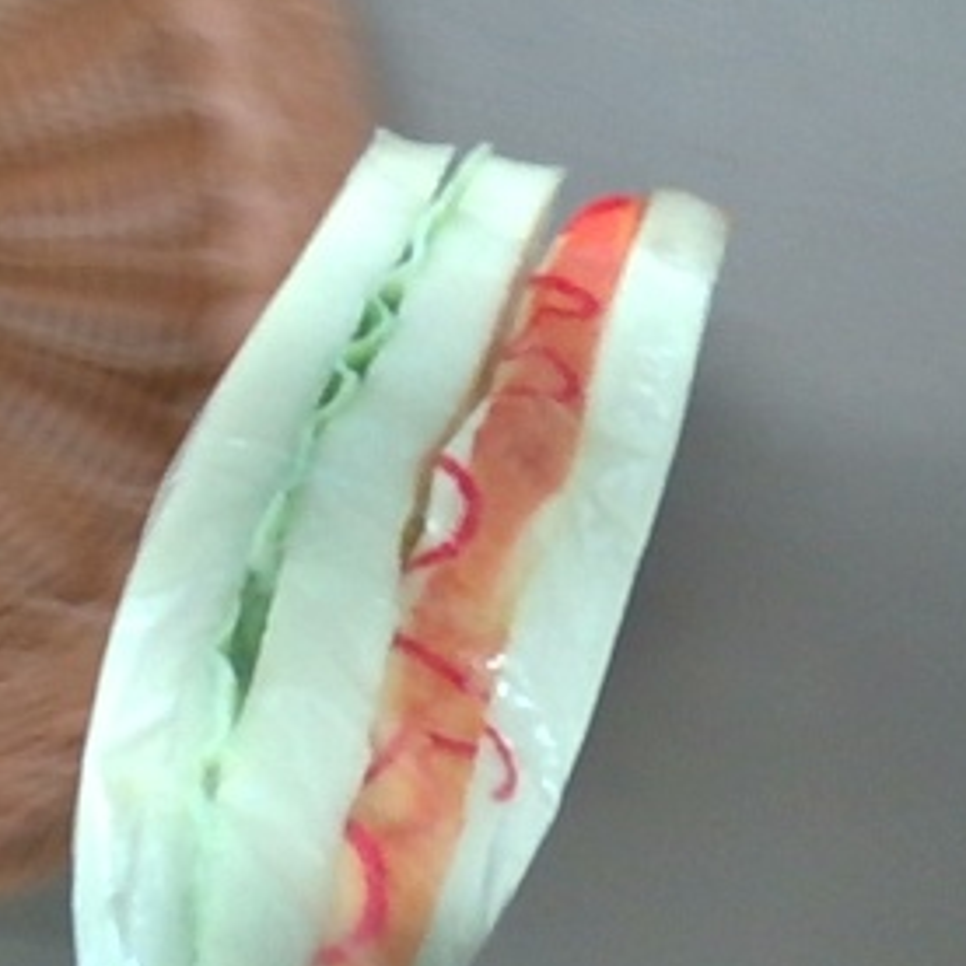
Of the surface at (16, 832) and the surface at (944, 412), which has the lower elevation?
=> The surface at (944, 412)
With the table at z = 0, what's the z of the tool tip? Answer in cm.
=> About 15.8 cm
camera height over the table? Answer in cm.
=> About 30.2 cm
